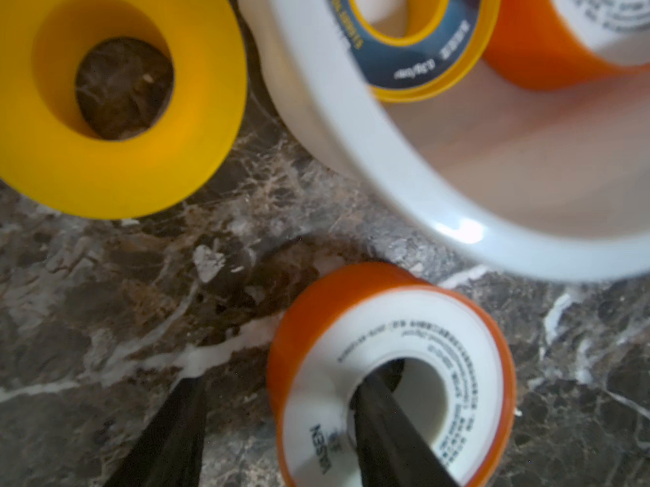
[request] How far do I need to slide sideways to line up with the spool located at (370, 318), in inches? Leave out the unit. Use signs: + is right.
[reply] 1.0
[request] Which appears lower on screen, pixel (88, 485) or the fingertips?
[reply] pixel (88, 485)
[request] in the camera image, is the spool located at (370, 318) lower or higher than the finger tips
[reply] higher
